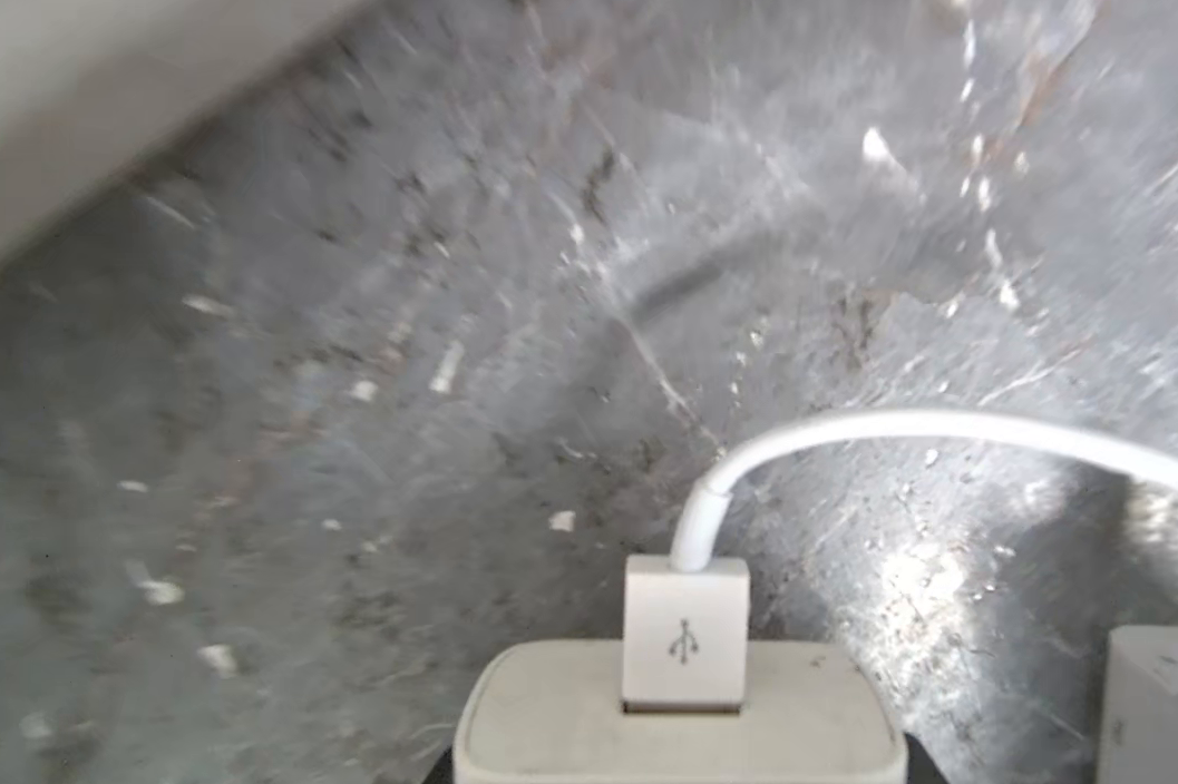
open gripper how much for the plug at (687, 613)?
Roughly 1.3 cm.
Where along the depth axis is the plug at (687, 613), counting from the camera?
Roughly 7.8 cm.
